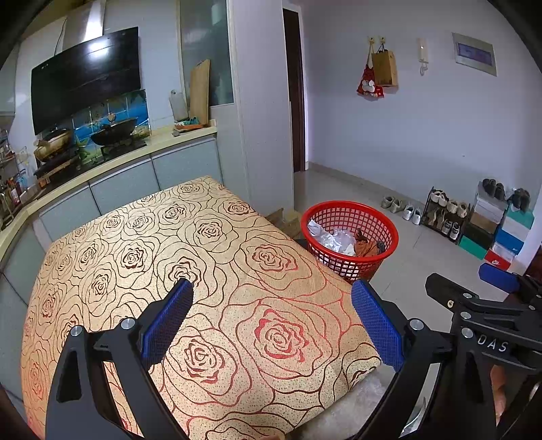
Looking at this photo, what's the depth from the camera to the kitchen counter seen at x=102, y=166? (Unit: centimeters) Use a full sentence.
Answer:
The picture puts the kitchen counter seen at x=102, y=166 at a depth of 73 centimeters.
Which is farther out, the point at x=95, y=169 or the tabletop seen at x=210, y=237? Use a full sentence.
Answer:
Of the point at x=95, y=169 and the tabletop seen at x=210, y=237, the camera is farther from the point at x=95, y=169.
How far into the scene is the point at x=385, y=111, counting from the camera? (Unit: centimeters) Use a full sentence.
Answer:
The point at x=385, y=111 appears at a camera distance of 145 centimeters.
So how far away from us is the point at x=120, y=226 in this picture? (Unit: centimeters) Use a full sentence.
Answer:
The camera is separated from the point at x=120, y=226 by 45 centimeters.
